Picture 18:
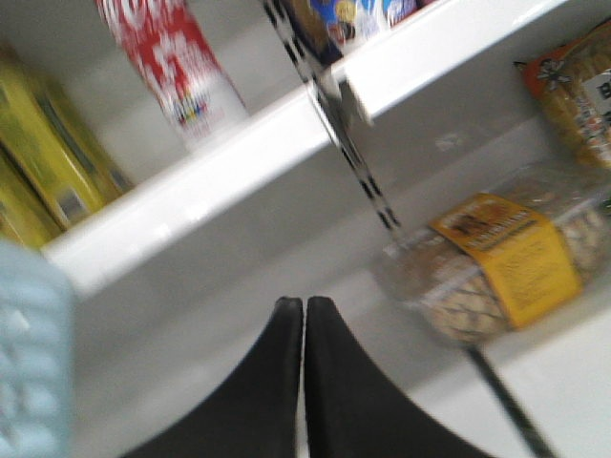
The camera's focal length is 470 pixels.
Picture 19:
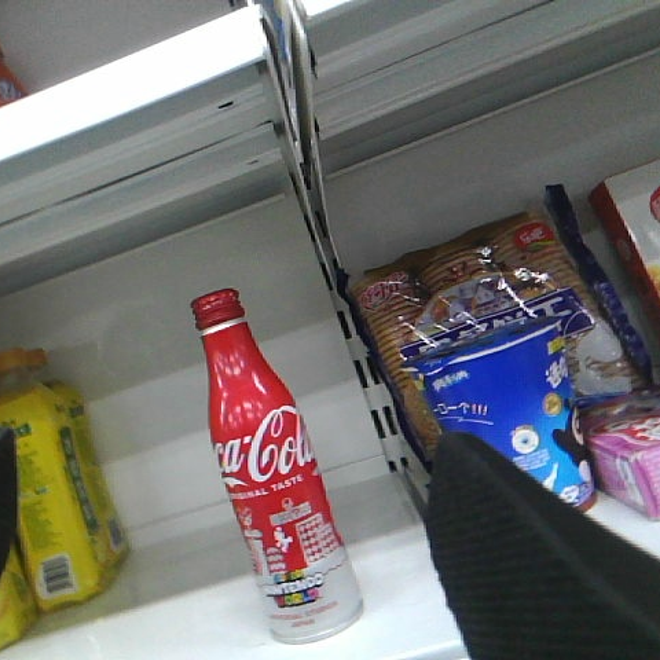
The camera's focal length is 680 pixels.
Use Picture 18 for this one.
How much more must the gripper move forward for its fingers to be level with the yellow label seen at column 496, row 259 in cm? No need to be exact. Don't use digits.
Twenty-eight centimetres.
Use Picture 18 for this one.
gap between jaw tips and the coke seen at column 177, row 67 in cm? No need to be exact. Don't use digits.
Twenty-four centimetres.
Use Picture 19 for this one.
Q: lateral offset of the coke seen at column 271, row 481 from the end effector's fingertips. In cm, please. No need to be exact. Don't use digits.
Two centimetres to the right.
